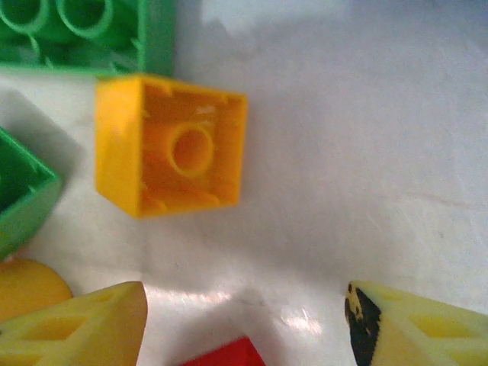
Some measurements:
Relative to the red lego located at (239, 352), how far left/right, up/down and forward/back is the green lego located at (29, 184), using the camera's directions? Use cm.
left: 6.5 centimeters, up: 5.8 centimeters, back: 1.1 centimeters

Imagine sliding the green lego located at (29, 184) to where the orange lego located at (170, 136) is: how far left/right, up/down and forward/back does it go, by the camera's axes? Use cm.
right: 4.8 centimeters, up: 1.1 centimeters, back: 2.0 centimeters

